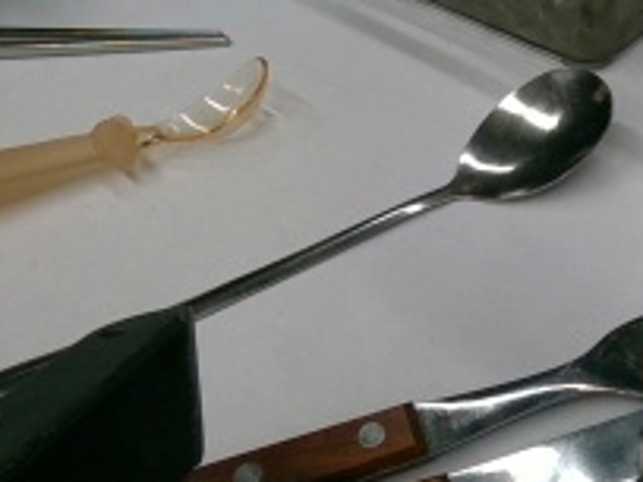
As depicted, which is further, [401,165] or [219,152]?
[219,152]

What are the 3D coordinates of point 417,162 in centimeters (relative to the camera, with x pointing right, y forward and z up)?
(3.0, 21.1, 2.4)

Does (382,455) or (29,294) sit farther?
(29,294)

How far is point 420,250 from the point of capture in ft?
0.608

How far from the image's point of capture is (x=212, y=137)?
243 millimetres

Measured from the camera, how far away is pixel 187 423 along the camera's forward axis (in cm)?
9.2

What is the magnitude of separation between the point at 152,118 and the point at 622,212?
0.542 feet

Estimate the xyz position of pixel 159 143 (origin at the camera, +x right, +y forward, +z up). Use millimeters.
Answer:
(-53, 247, 32)

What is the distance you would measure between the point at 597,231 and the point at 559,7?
0.086m

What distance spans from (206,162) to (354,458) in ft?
0.411

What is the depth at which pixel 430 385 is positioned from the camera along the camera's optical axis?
0.511 ft

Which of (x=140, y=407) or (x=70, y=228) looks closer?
(x=140, y=407)

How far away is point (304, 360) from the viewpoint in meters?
0.170

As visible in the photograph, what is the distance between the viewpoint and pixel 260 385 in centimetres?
16.7

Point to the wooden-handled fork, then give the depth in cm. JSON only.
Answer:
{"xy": [524, 389], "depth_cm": 14.6}

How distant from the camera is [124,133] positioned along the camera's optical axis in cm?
23.9

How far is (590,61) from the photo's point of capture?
0.739 ft

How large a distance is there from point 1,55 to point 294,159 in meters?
0.160
